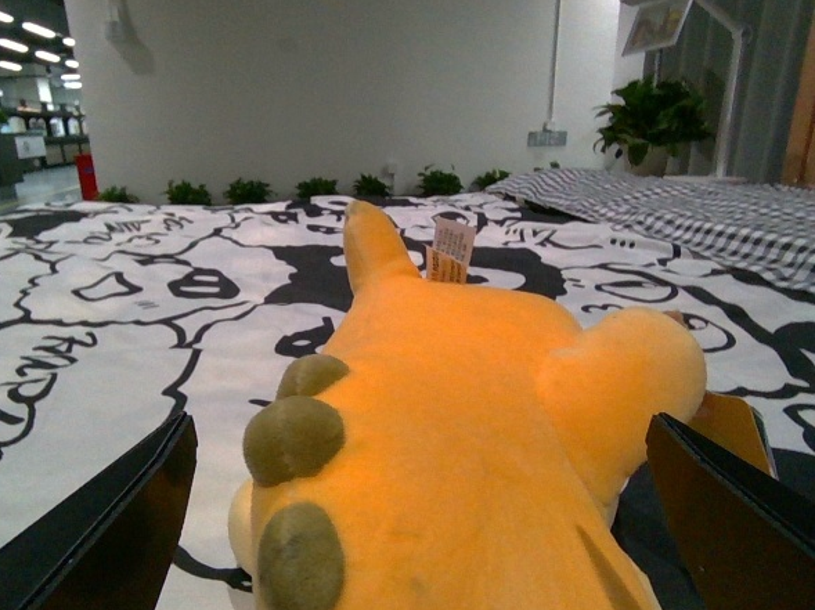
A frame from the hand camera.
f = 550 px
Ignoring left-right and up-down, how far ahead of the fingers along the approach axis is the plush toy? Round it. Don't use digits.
Three centimetres.
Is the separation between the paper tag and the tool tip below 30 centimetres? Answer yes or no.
Yes.
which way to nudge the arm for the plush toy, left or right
Right.
